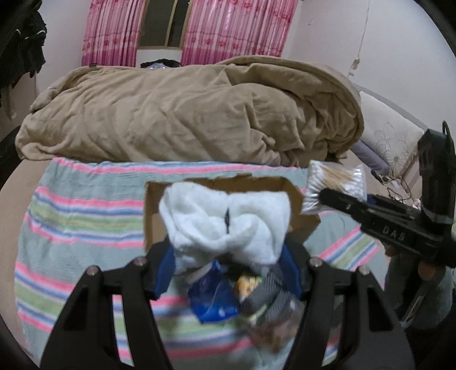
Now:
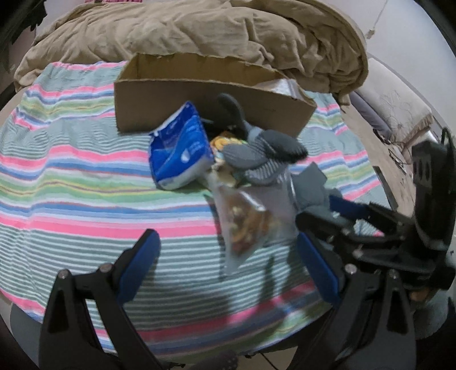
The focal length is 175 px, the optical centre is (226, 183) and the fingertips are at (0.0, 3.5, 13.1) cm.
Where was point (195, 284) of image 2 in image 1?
out of view
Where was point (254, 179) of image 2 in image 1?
[273, 317]
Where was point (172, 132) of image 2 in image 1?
[207, 291]
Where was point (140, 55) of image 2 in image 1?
[152, 184]
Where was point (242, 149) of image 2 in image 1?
[259, 291]
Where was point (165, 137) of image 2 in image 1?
[201, 292]
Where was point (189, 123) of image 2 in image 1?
[220, 288]
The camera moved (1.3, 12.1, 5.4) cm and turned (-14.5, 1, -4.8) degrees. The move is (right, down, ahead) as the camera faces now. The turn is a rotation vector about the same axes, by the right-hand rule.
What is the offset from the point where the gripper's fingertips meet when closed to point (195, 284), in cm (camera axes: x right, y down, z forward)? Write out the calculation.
Same point in image 1: out of view, so can't triangulate
Estimated depth ≈ 11.8 cm
Right of the camera ≈ -2.4 cm
Down from the camera ≈ 7.8 cm
From the fingertips = (right, down, depth) − fingertips = (-2.4, 7.8, 11.8) − (0.0, 3.5, 13.1) = (-2.4, 4.3, -1.3) cm
Between the fingers? no
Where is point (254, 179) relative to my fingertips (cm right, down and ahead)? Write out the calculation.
Same point in image 1: (273, 317)
Lens distortion: too large to triangulate
Estimated depth ≈ 14.2 cm
Right of the camera = (x − centre x) × depth ÷ focal length = (254 − 226) × 14.2 ÷ 175 = 2.3 cm
Down from the camera = (y − centre y) × depth ÷ focal length = (179 − 183) × 14.2 ÷ 175 = -0.3 cm
From the fingertips = (right, down, depth) − fingertips = (2.3, -0.3, 14.2) − (0.0, 3.5, 13.1) = (2.3, -3.8, 1.1) cm
Between the fingers? no
